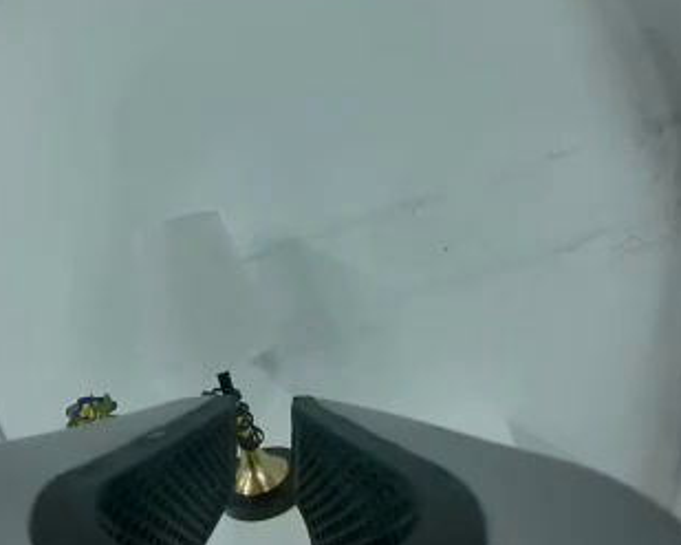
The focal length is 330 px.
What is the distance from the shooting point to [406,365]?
0.462m

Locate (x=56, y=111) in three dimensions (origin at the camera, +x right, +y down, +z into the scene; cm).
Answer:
(-62.4, -35.3, 51.6)

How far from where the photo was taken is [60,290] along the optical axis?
23.29 inches

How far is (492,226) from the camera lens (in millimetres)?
411

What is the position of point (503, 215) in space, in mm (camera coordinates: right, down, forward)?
(205, -67, 406)

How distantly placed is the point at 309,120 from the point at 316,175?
0.257 ft

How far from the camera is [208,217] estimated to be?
0.361 metres

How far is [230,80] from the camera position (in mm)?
437

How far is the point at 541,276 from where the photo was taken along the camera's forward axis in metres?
0.410

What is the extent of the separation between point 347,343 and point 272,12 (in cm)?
50.4

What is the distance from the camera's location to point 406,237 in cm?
43.4

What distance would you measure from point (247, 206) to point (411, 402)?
36.7 centimetres

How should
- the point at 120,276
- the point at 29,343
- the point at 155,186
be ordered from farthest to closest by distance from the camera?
the point at 29,343 → the point at 120,276 → the point at 155,186

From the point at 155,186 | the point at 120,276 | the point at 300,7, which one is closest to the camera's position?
the point at 300,7

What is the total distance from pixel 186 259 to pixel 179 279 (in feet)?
0.076

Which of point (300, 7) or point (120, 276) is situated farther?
point (120, 276)

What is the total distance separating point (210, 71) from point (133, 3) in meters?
0.277

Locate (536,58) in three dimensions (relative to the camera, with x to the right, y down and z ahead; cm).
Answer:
(26.4, -26.0, 35.9)

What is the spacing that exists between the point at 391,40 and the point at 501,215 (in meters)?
0.267

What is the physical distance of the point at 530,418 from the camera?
0.441m

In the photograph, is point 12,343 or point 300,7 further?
point 12,343

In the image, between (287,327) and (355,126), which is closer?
(355,126)

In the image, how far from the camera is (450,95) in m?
0.390
